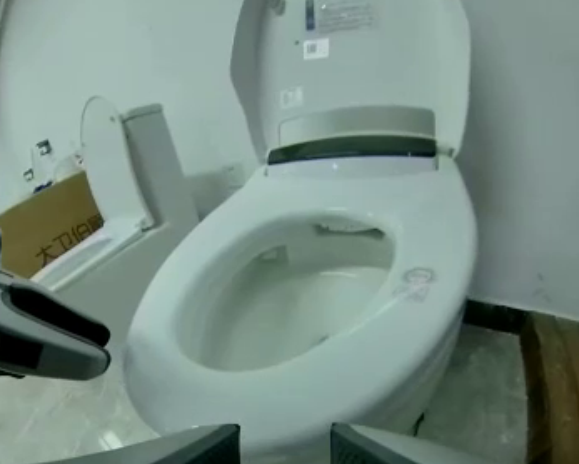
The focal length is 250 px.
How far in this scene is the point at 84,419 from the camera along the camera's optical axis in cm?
48.9

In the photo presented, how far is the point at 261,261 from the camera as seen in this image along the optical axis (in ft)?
1.519

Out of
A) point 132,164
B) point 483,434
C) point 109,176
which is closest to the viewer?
point 483,434

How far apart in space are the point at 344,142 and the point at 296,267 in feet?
0.798

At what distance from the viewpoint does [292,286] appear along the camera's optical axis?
48.2 cm

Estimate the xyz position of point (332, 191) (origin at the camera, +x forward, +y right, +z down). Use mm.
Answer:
(397, 66, -64)

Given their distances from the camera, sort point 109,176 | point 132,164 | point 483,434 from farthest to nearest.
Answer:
point 109,176 > point 132,164 > point 483,434

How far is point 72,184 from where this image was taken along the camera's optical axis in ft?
2.851

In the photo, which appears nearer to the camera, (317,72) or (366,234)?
(366,234)

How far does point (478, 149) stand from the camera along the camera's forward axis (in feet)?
1.603

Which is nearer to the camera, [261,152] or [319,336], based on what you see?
[319,336]

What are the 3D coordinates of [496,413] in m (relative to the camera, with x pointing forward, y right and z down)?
(0.377, 0.480, 0.371)

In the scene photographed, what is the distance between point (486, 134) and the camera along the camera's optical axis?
1.538ft

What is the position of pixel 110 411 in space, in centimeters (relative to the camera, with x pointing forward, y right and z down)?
(51.8, -53.7, 49.3)

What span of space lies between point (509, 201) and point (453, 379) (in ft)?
1.450

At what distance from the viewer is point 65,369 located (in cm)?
11.8

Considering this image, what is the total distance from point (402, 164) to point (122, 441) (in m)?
0.874

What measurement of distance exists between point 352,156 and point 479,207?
0.360 m

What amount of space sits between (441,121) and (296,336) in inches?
18.33

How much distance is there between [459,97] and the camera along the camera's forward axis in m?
0.359

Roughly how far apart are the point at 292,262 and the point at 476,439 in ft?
1.796

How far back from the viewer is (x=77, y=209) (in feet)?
2.911
